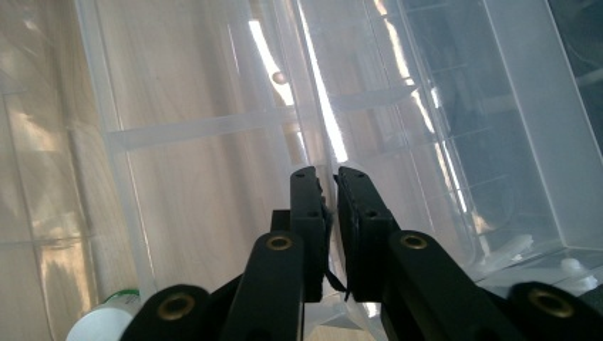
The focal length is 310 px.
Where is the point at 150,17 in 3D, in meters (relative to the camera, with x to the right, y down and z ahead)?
(-0.139, -0.141, 0.283)

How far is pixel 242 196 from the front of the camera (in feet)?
0.916

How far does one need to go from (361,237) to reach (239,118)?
23.4 cm

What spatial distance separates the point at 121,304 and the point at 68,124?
0.153 metres

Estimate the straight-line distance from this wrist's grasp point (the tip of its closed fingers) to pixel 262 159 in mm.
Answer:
184

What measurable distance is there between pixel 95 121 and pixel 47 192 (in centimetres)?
6.6

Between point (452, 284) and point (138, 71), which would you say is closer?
point (452, 284)

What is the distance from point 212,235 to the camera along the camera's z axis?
267mm

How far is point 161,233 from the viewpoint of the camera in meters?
0.256

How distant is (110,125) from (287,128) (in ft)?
0.505

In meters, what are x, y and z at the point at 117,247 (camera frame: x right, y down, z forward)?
(-0.147, 0.062, 0.245)

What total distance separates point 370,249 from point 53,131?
0.917 ft

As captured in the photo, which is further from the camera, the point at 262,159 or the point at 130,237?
the point at 262,159

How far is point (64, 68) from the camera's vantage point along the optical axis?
0.842 ft

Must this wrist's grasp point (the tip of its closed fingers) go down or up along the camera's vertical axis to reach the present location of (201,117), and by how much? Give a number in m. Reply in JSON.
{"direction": "up", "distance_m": 0.055}

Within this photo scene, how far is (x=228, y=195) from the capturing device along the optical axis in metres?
0.276

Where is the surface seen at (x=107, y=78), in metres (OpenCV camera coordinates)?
(-0.166, -0.079, 0.264)

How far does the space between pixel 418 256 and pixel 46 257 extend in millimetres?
278

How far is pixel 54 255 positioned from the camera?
233 mm

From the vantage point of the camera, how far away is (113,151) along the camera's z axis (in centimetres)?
25.6

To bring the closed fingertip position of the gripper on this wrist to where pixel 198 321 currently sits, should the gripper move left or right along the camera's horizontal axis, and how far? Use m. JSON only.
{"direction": "left", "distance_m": 0.026}

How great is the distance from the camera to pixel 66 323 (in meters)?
0.228

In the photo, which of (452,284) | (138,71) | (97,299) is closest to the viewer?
(452,284)

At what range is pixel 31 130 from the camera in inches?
9.56

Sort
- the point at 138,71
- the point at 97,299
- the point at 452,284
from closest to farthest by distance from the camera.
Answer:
the point at 452,284 < the point at 97,299 < the point at 138,71

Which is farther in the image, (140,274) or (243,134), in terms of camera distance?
(243,134)

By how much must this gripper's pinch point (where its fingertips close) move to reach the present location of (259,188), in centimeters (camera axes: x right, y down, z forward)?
(-4.7, 1.0, 17.2)
